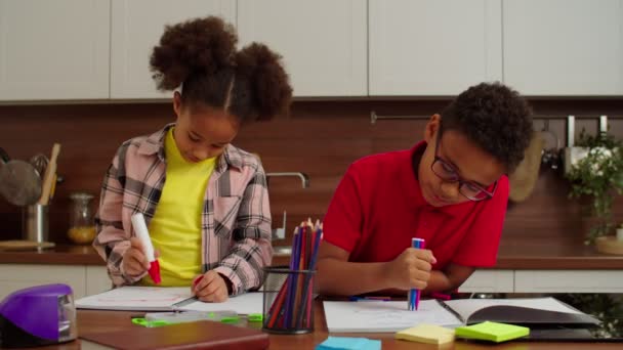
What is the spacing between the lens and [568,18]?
2.57 meters

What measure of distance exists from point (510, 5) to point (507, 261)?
3.05 feet

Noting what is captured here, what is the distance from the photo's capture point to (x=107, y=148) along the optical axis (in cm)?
292

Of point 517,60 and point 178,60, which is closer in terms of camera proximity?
point 178,60

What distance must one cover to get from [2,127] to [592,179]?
2.35 metres

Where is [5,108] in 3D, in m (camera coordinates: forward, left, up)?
(2.97, 1.27, 0.27)

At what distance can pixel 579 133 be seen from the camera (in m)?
2.80

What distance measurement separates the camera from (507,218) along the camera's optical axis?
9.23 feet

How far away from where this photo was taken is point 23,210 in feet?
9.30

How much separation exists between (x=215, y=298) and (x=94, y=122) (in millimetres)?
1915

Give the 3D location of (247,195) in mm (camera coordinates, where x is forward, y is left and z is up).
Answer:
(1540, 138, -45)

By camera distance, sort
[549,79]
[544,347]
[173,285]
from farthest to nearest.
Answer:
[549,79]
[173,285]
[544,347]

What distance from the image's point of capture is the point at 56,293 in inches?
34.0

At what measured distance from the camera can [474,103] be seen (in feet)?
3.93

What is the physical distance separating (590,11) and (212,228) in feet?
5.76

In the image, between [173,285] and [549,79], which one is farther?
[549,79]

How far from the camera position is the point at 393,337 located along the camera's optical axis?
0.91 metres

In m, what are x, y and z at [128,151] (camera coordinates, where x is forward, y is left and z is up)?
(1.50, 0.38, 0.05)

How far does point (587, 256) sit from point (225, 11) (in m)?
1.52

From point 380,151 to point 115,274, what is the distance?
1585 millimetres

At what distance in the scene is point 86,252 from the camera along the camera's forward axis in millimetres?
2445

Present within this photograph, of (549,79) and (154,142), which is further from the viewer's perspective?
(549,79)

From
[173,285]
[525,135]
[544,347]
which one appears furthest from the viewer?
[173,285]
